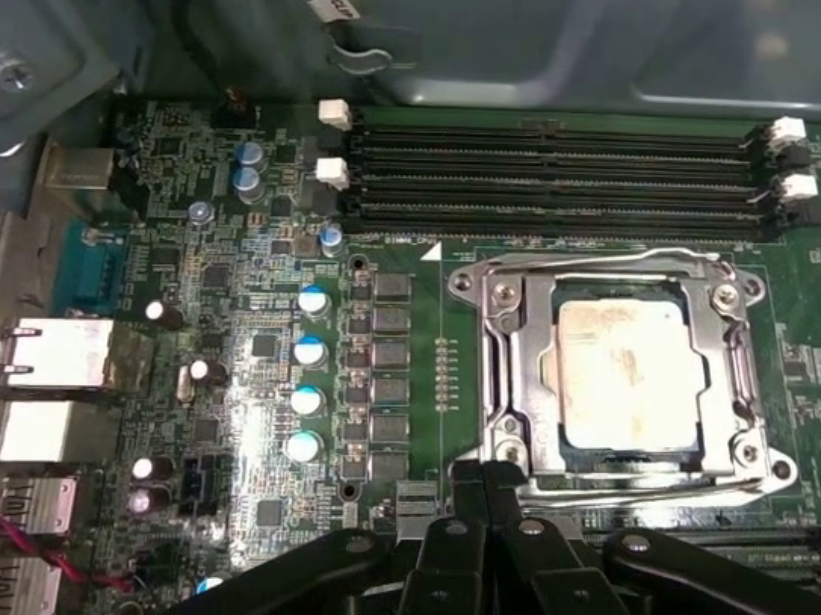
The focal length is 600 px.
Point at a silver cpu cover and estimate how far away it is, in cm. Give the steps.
Position in the image: (619, 392)
Edges: (480, 385), (755, 374)
Size in the image = √((755 − 480)² + (385 − 374)²) = 275 px
Real size ≈ 8.3 cm
Depth = focal length × real size / size in the image = 600 × 8.3 / 275 = 18.1 cm
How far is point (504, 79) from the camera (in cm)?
19.9
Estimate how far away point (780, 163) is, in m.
0.191
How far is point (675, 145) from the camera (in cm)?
20.3
